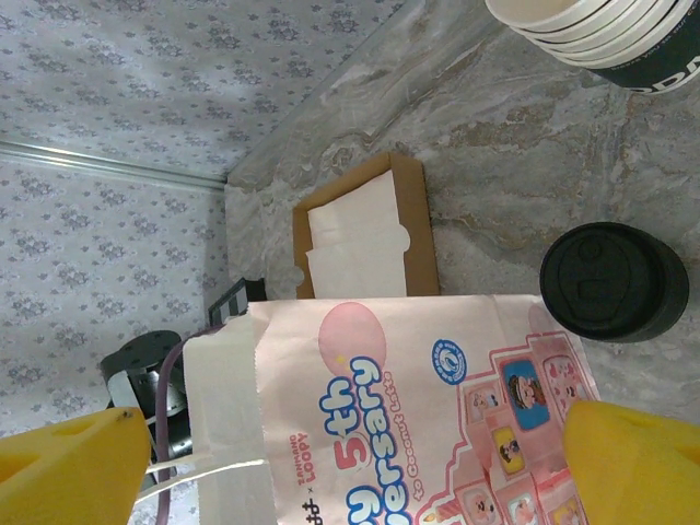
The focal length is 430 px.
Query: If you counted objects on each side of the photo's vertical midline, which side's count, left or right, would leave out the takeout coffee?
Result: left
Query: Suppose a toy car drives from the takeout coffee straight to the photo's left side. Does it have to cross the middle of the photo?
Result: yes
